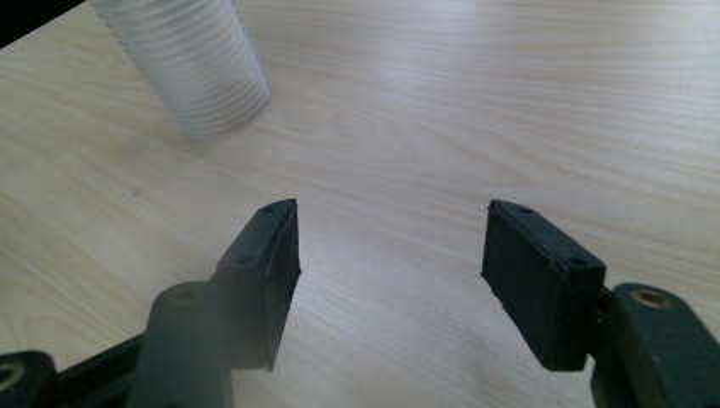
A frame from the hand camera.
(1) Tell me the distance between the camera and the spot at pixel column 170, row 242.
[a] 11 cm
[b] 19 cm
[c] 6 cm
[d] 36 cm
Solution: b
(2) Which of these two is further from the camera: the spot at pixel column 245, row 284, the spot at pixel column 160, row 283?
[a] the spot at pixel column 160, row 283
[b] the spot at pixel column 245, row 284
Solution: a
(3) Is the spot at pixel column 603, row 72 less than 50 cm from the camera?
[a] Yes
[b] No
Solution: a
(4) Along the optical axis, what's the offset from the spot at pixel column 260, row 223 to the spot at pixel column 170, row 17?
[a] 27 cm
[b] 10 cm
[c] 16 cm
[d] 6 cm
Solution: b
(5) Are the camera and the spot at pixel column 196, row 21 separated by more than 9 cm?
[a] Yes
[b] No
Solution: a
